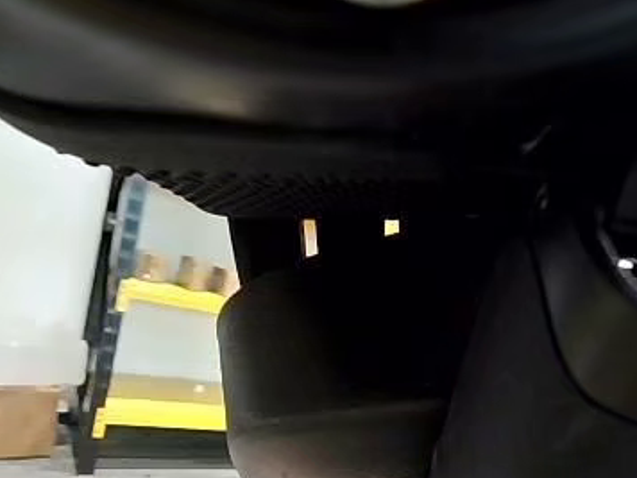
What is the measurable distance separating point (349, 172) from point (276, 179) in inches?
0.44

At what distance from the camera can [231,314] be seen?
0.118 m

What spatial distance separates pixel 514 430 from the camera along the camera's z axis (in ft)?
0.212

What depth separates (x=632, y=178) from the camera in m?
0.058

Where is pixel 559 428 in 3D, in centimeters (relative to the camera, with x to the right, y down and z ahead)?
(2.9, 2.3, 6.0)

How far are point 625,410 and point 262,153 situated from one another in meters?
0.051

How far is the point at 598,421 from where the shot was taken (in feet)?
0.187

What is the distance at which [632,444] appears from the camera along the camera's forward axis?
0.184ft

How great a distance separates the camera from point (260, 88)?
59 millimetres

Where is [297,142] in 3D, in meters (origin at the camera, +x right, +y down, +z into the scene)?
(-0.002, -0.011, 0.065)

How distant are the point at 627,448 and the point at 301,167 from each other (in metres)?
0.052

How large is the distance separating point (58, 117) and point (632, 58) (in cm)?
6.0

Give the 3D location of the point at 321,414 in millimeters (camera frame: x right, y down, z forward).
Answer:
(0, 31, 93)

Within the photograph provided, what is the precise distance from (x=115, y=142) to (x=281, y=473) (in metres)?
0.065

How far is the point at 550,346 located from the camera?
0.060 metres

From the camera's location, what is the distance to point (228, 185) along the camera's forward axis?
80mm

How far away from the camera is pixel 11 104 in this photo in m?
0.066
